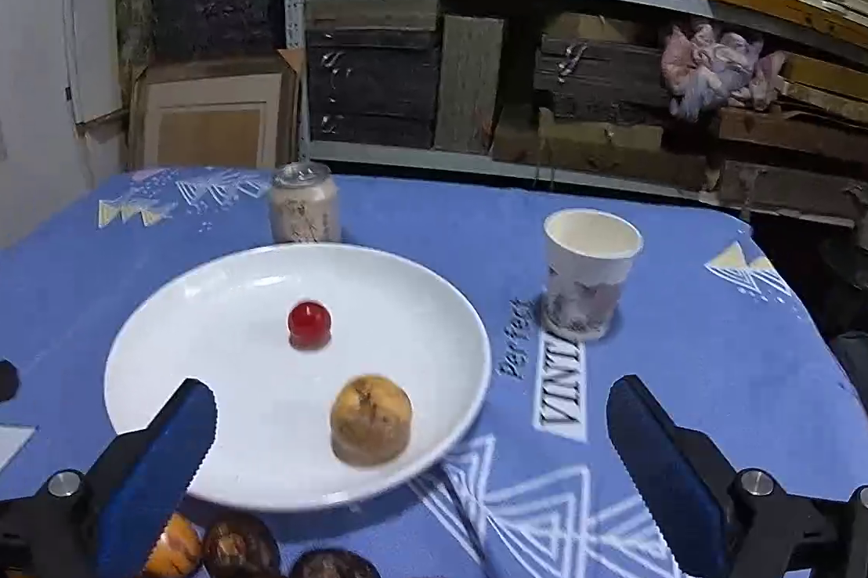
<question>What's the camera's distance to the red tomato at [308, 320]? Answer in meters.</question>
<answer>0.333 meters</answer>
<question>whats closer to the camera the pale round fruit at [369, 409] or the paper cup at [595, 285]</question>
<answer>The pale round fruit</answer>
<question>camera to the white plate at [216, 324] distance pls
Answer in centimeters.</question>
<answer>35.7 centimeters</answer>
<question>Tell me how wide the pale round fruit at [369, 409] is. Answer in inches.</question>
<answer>1.7 inches</answer>
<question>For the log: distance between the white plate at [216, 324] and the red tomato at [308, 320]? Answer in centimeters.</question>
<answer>8.5 centimeters</answer>
